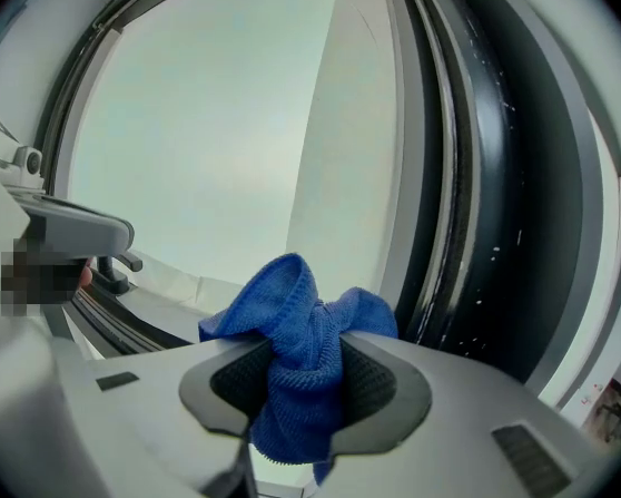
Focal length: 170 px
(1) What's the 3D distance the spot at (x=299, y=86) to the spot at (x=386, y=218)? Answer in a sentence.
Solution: They're about 0.164 m apart.
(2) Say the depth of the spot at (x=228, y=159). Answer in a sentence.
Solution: The depth is 0.156 m.
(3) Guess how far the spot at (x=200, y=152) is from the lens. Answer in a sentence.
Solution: It's about 0.157 m away.
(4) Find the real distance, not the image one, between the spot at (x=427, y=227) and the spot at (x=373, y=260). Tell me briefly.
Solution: Approximately 0.068 m.
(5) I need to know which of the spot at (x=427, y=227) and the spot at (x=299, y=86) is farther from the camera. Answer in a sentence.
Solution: I think the spot at (x=299, y=86).
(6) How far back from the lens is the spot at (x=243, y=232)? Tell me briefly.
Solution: Looks like 0.167 m.
